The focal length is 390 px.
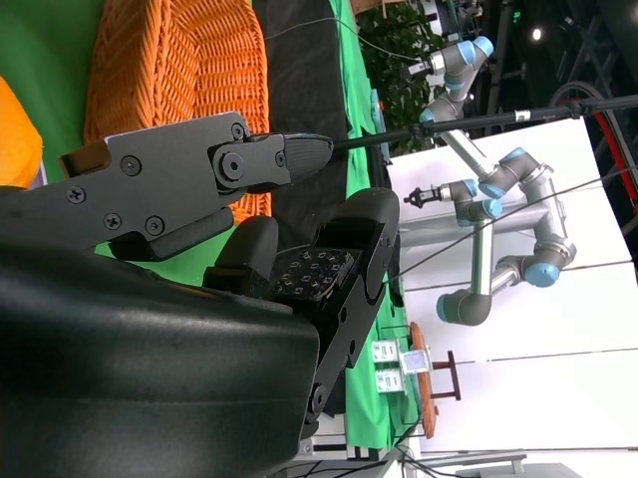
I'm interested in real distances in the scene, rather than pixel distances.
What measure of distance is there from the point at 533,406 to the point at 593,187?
1.080 meters

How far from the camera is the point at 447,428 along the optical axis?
5.965 feet

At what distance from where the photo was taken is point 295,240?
93.6 centimetres

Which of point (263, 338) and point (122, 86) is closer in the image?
point (263, 338)

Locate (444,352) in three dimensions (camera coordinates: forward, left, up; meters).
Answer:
(1.947, -0.610, -0.575)

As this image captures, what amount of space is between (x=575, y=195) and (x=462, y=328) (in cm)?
85.7

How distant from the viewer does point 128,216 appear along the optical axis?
0.093 meters

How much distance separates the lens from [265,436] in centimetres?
9.3

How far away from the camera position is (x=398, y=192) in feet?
7.213

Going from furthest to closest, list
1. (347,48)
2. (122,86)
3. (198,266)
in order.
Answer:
(347,48) > (198,266) > (122,86)

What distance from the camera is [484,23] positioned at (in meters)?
5.608

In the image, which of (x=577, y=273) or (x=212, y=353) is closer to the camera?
(x=212, y=353)

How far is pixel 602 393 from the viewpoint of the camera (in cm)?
167.3

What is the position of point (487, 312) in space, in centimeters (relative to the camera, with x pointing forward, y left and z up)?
(140.0, -59.8, -27.0)

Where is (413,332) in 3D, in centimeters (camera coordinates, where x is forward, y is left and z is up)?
(93.9, -21.9, -22.8)

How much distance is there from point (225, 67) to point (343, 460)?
74.5 cm

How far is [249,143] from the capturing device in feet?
0.403

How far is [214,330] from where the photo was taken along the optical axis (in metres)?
0.080

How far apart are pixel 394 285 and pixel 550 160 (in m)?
1.242

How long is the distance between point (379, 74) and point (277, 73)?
3618 millimetres

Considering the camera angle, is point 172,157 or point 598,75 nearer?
point 172,157

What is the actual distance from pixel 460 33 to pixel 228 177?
6.648m

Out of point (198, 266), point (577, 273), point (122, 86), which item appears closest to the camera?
point (122, 86)
